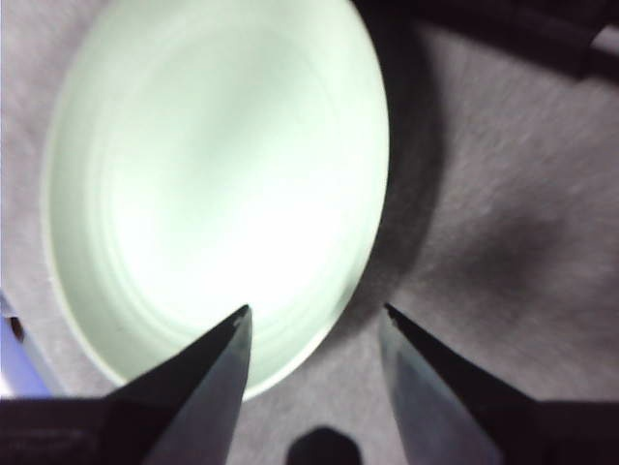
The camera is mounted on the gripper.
the green plate at pixel (x=214, y=185) vertical misalignment, end effector frame:
up 18 millimeters
